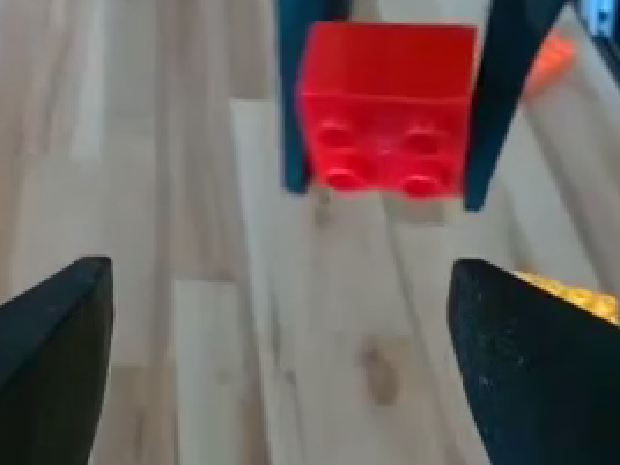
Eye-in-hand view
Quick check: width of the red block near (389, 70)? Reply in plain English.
The red block near (389, 70): about 0.032 m.
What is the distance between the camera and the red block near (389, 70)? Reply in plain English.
About 0.147 m from the camera.
